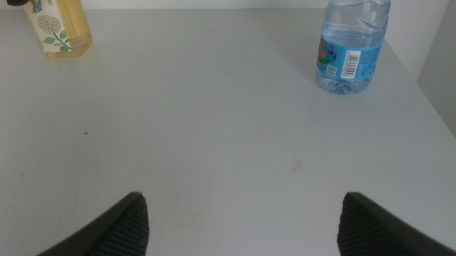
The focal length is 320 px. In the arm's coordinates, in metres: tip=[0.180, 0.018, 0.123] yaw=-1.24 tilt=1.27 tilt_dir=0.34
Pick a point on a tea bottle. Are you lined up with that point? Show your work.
Tea bottle: at (63, 30)
Spot straight below the gripper: below the image
Gap right in the image ≈ -0.223 m
Gap up in the image ≈ 0.330 m
Image right, in the arm's axes = (cos(yaw), sin(yaw)) = (cos(-1.24), sin(-1.24)) = (0.325, -0.946)
Image up, in the arm's axes = (-sin(yaw), cos(yaw)) = (0.946, 0.325)
Move = gap right × image right + gap up × image up = -0.223 × (0.325, -0.946) + 0.330 × (0.946, 0.325) = (0.240, 0.318) m
Goal = tip + move = (0.180, 0.018) + (0.240, 0.318) = (0.420, 0.336) m
Distance to move = √(0.240² + 0.318²) = 0.398 m
Lined up (within 0.02 m)? 0.398 ≥ 0.02, so no
